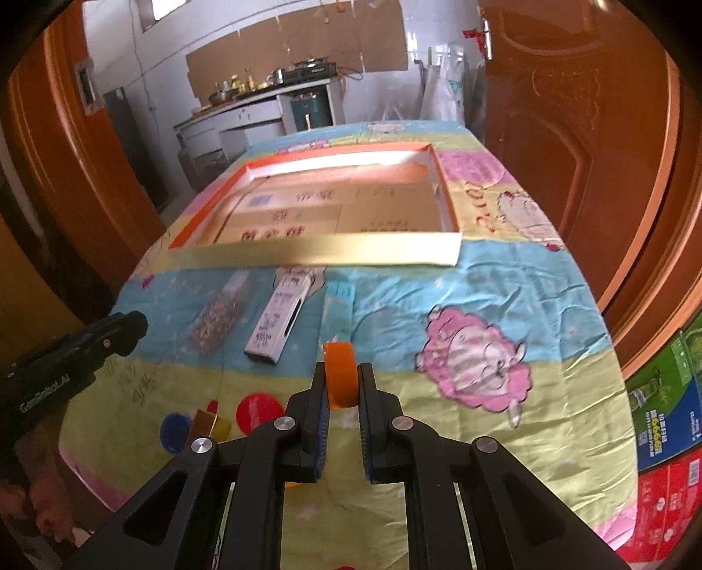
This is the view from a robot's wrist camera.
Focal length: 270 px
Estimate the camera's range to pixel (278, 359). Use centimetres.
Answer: The range from the camera to pixel (278, 359) is 18 cm.
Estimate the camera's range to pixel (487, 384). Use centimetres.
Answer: The range from the camera to pixel (487, 384) is 15 cm.
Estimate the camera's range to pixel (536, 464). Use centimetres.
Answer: The range from the camera to pixel (536, 464) is 11 cm.
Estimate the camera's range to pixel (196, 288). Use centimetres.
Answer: The range from the camera to pixel (196, 288) is 25 cm.
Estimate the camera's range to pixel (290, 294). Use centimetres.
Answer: The range from the camera to pixel (290, 294) is 21 cm.
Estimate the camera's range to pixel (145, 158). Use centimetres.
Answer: The range from the camera to pixel (145, 158) is 189 cm.
